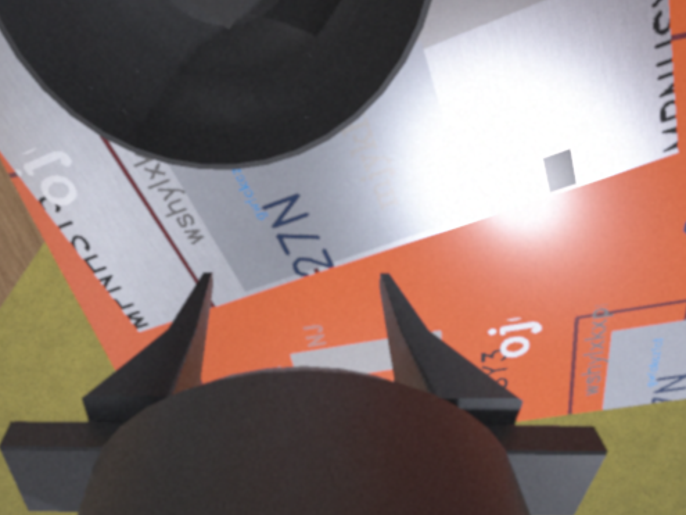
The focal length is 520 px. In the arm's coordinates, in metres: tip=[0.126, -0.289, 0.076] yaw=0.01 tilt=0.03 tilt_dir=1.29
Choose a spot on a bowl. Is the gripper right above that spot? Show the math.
Bowl: pixel (165, 50)
Spot straight below the gripper: (289, 103)
Offset right in the image ≈ -0.067 m
Offset up in the image ≈ 0.022 m
Image right, in the arm's axes = (cos(yaw), sin(yaw)) = (cos(0.01), sin(0.01)) = (1.000, 0.010)
Image up, in the arm's axes = (-sin(yaw), cos(yaw)) = (-0.010, 1.000)
Move = offset right × image right + offset up × image up = -0.067 × (1.000, 0.010) + 0.022 × (-0.010, 1.000) = (-0.067, 0.021) m
Target = tip + move = (0.126, -0.289) + (-0.067, 0.021) = (0.059, -0.268) m
Distance to move = √((-0.067)² + 0.021²) = 0.070 m
Lined up (within 0.02 m)? 0.070 ≥ 0.02, so no
